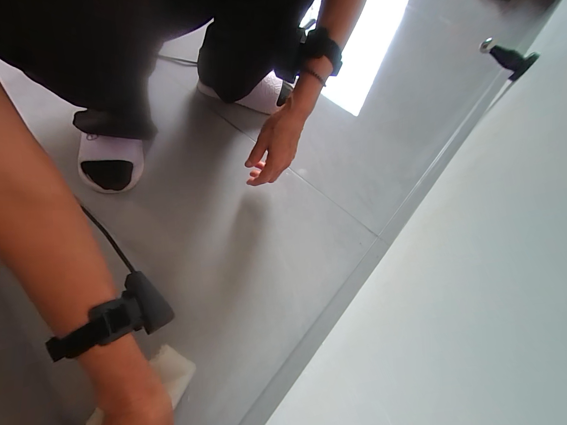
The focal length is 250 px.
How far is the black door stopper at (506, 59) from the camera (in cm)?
39.8
